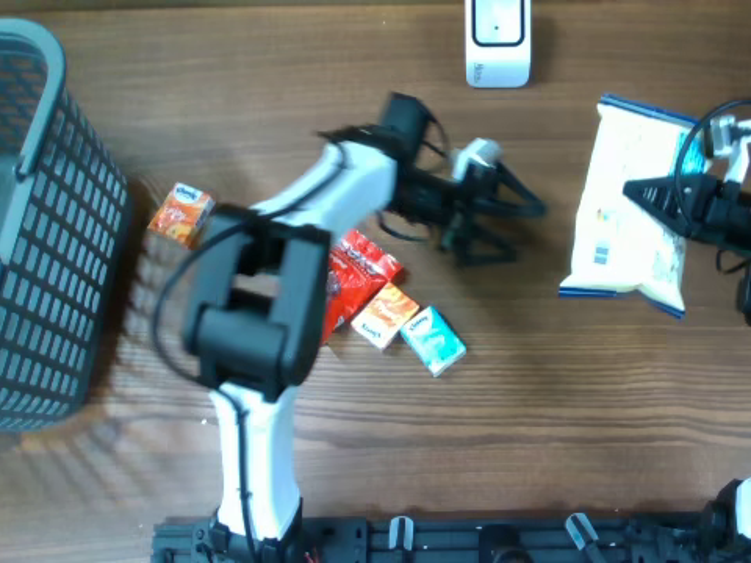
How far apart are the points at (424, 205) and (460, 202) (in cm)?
4.8
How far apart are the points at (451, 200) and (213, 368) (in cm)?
33.5
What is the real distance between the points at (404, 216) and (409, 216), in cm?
0.8
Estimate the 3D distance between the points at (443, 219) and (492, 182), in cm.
7.3
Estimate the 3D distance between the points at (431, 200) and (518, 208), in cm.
9.7
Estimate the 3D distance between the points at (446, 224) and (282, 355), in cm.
31.4
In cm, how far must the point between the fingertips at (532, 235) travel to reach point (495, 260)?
5.8
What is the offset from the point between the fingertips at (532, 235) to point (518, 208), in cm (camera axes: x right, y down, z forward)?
-2.0, -2.5, -5.7
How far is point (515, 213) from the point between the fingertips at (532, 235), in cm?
6.7
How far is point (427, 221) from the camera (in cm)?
79.7
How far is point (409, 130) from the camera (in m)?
0.78
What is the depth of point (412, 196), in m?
0.78
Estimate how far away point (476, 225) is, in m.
0.87
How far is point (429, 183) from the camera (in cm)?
78.8
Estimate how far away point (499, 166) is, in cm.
77.2
